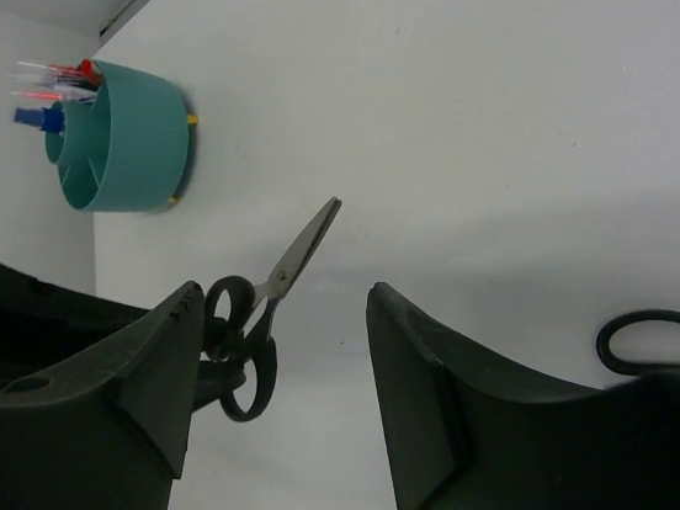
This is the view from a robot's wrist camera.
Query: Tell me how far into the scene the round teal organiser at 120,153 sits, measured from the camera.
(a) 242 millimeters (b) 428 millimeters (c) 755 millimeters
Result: b
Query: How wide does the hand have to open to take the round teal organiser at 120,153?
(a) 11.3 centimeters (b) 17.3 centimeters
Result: a
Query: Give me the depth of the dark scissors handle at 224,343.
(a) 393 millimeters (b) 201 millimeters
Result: b
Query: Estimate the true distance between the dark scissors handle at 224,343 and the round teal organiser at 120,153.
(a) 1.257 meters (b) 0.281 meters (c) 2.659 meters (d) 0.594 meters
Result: b
